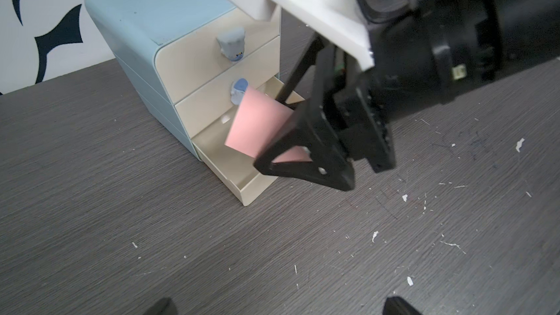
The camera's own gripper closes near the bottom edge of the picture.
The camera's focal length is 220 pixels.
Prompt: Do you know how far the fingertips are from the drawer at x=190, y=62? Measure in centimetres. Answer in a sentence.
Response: From the fingertips, the distance to the drawer at x=190, y=62 comes to 22.2 centimeters.

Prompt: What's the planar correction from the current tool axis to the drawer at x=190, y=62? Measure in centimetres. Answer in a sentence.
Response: The in-plane displacement from the gripper axis to the drawer at x=190, y=62 amounts to 8.4 centimeters to the left and 9.1 centimeters up.

